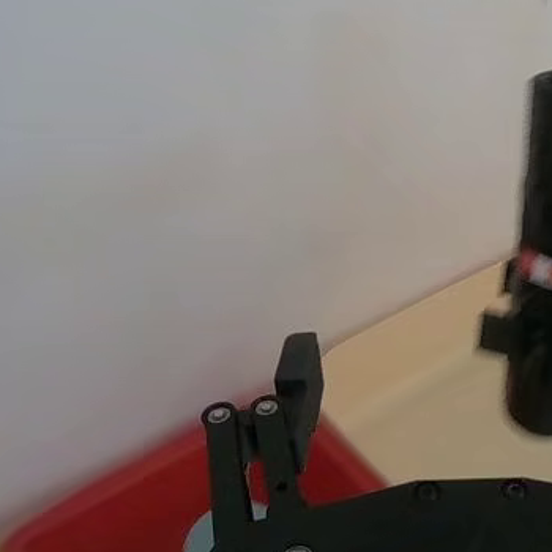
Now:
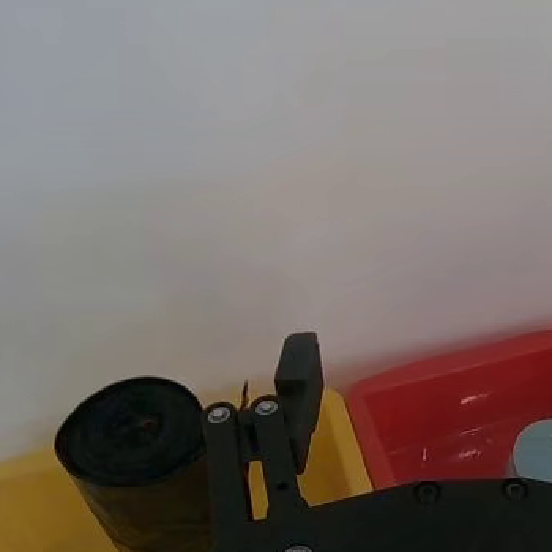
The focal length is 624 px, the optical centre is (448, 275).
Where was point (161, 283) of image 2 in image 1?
out of view
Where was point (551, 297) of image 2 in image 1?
[211, 390]
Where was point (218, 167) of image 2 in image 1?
out of view
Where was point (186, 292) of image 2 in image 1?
out of view
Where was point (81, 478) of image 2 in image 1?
out of view
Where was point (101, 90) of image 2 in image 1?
out of view
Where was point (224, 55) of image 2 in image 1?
out of view
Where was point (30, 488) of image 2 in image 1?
out of view
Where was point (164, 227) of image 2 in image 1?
out of view
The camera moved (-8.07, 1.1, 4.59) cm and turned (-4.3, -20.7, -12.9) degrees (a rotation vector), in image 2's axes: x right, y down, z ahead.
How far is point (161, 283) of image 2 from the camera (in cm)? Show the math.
Match in image 1: out of view, so can't triangulate
Depth by eye ≈ 29.3 cm
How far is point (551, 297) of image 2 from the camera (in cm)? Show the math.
Match in image 1: (211, 390)
Lens distortion: small
Corrected for the turn = (211, 390) rotated by (4.3, 20.7, 12.9) degrees = (433, 309)
Parallax in x = 433 − 551 = -118 px
Pixels from centre = 433 − 448 = -15 px
Depth = (focal length × move right − pixels from centre × move ahead) / parallax = (624 × (-8.07) − (-15) × 4.59) / (-118) = (-5035.68 − (-68.85)) / (-118) = -4966.83 / (-118) = 42.1 cm
